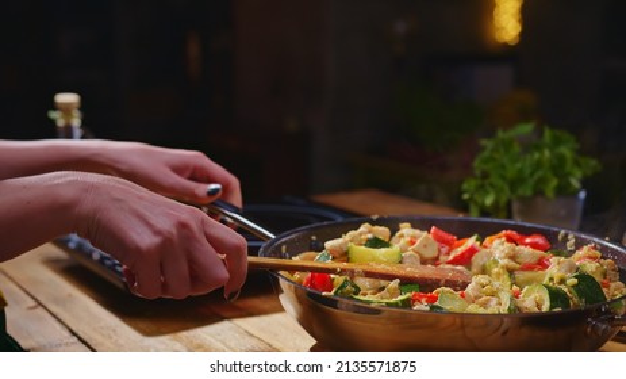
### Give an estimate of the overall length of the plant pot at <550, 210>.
~0.10 m

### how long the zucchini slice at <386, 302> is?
~0.06 m

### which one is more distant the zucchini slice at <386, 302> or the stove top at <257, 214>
the stove top

